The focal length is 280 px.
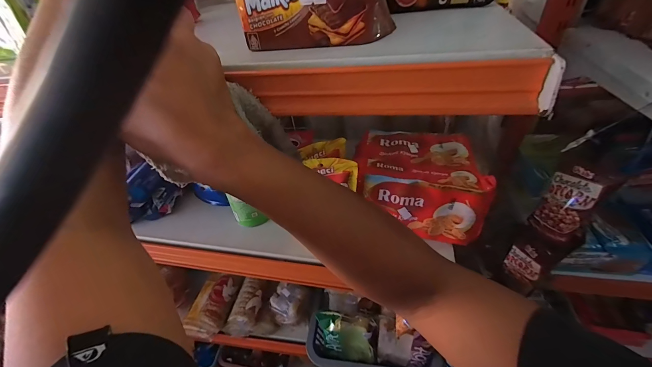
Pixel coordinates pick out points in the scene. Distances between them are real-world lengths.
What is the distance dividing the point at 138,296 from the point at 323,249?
11.7cm

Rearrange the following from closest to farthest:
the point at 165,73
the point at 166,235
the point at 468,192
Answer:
1. the point at 165,73
2. the point at 468,192
3. the point at 166,235

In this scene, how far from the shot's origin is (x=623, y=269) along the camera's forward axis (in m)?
0.594

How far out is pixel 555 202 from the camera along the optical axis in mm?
468

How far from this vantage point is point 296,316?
62.9 centimetres

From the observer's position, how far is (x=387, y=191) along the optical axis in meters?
0.404

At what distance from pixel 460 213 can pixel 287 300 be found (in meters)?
0.429

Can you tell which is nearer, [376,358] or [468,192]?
[468,192]

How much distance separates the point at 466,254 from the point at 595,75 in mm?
689

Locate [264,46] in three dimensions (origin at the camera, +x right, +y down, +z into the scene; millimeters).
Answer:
(-55, -122, 250)

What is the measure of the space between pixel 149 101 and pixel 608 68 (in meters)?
0.638

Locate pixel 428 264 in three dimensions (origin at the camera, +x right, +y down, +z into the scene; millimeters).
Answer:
(85, 67, 232)

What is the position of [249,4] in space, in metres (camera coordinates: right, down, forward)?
(-0.063, -0.148, 0.231)

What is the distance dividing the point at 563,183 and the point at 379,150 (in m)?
0.308

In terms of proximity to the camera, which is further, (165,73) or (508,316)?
(508,316)

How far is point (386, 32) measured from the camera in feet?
0.827

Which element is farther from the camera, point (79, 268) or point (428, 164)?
point (428, 164)

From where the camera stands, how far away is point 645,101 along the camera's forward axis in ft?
1.209

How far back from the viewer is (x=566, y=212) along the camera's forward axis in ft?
1.509

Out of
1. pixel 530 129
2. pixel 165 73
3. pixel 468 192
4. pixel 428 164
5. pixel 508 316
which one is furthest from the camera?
pixel 530 129

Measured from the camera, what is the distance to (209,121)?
18.2 centimetres

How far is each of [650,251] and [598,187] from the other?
26.9 cm

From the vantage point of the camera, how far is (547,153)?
71.5 centimetres
